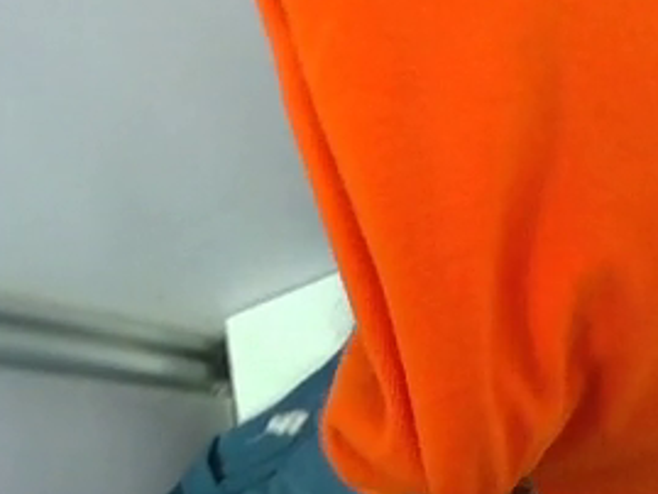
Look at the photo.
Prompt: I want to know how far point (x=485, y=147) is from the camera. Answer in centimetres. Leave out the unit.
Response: 11.7

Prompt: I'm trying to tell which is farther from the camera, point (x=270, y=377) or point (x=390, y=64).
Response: point (x=270, y=377)

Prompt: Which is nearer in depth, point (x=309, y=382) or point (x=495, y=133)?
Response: point (x=495, y=133)

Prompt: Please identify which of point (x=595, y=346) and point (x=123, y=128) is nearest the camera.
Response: point (x=595, y=346)

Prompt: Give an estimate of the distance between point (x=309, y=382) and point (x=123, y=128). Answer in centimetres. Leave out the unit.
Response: 19.2

